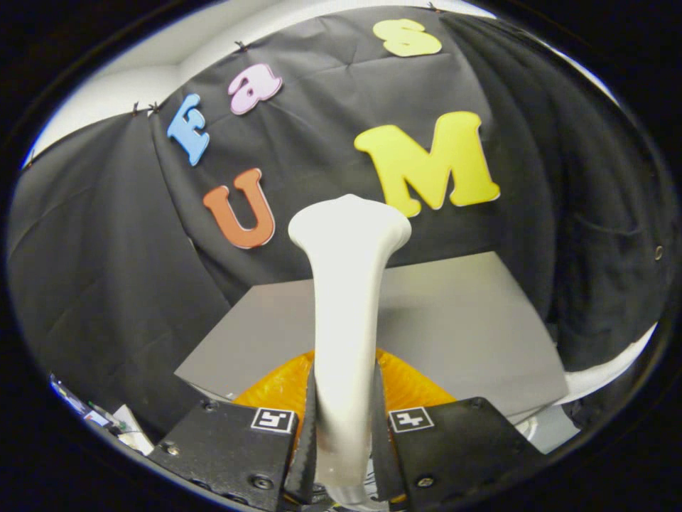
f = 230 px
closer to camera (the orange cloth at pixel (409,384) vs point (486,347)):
The orange cloth at pixel (409,384).
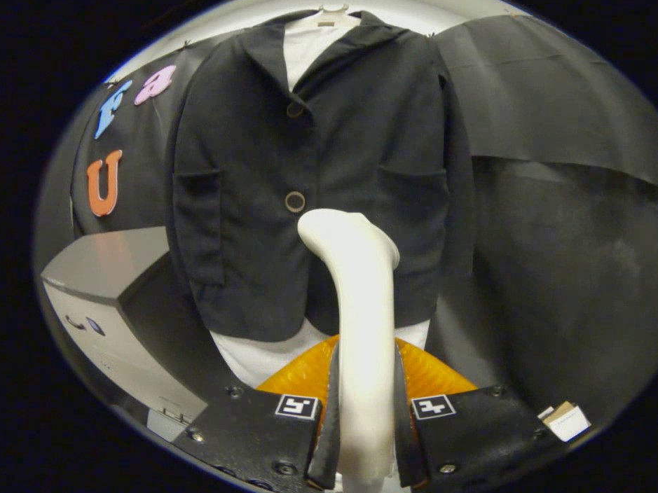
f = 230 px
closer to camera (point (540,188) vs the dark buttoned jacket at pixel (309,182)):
The dark buttoned jacket at pixel (309,182).
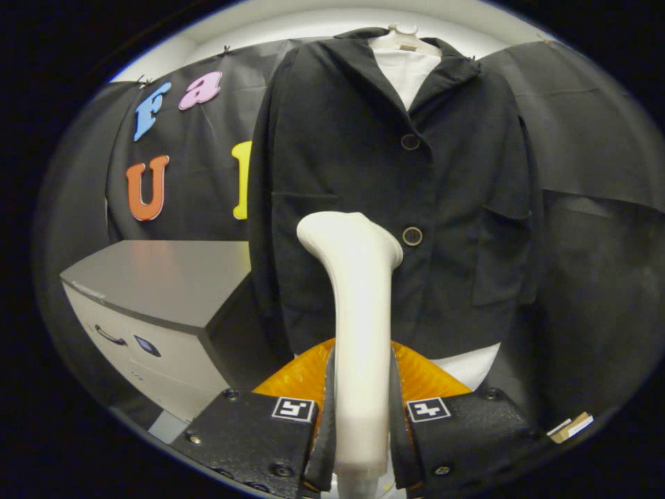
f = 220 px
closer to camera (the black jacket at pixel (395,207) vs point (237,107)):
The black jacket at pixel (395,207).
